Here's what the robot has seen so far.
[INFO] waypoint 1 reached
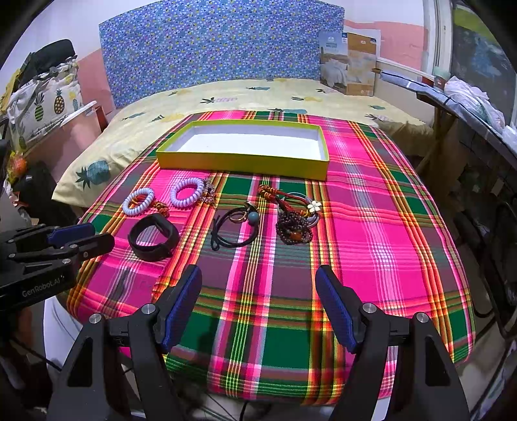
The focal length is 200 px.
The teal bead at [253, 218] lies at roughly 9 in from the camera.
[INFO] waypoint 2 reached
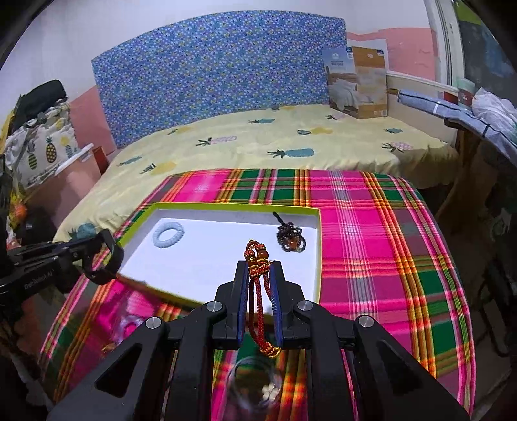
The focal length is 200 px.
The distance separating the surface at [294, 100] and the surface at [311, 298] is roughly 59 in.
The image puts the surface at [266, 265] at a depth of 5 in.
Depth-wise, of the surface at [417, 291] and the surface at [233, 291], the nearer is the surface at [233, 291].
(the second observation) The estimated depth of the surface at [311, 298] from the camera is 7 in.
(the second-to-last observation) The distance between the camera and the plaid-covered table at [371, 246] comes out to 8 in.
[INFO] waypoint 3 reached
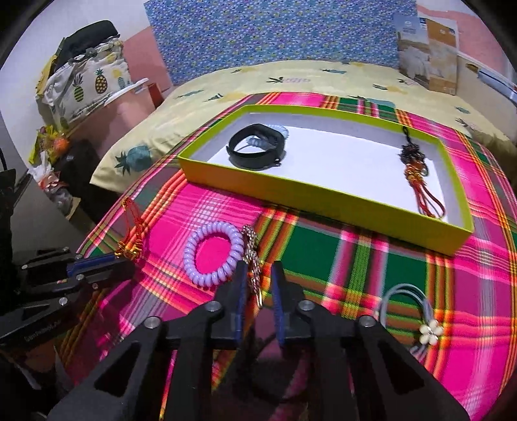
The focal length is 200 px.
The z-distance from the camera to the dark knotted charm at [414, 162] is 6 in.
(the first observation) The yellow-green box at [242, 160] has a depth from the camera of 11 in.
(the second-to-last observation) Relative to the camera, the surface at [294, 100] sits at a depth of 51 in.
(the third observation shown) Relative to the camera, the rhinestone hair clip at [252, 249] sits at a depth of 5 in.
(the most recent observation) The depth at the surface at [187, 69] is 42 in.
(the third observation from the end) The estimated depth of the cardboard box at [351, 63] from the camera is 38 in.
